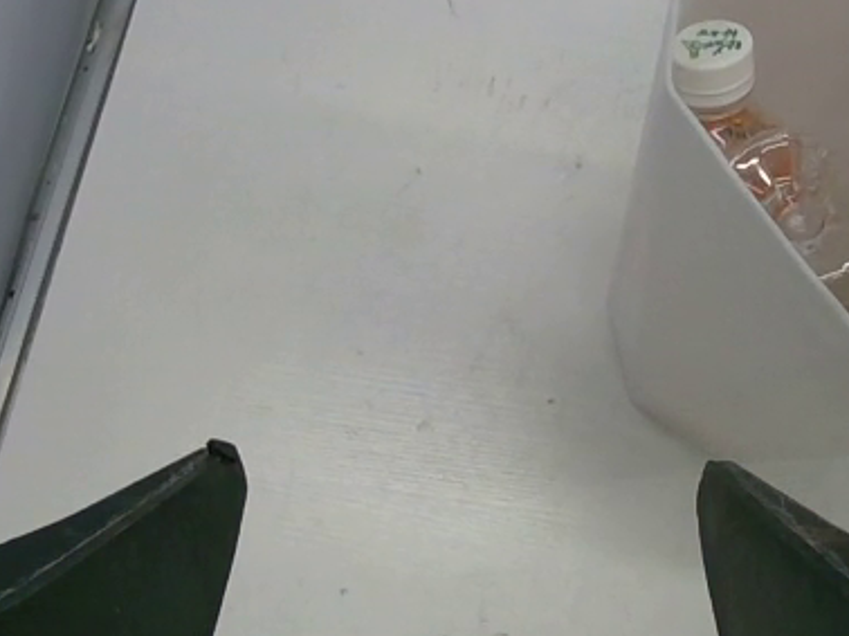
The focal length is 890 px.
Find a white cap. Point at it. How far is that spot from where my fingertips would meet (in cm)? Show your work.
Where the fingertips would meet: pixel (466, 476), depth ≈ 14.9 cm
White cap: pixel (713, 55), depth ≈ 29.5 cm
Forward = object depth - fingertip depth = 29.5 - 14.9 = 14.6 cm
Right of the fingertips ≈ 7.8 cm
Down from the fingertips ≈ -12.4 cm
Distance = sqrt(forward^2 + right^2 + down^2) = sqrt(14.6^2 + 7.8^2 + (-12.4)^2) = 20.7 cm
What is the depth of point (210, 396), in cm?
48.6
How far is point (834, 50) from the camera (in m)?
0.37
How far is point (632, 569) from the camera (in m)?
0.47
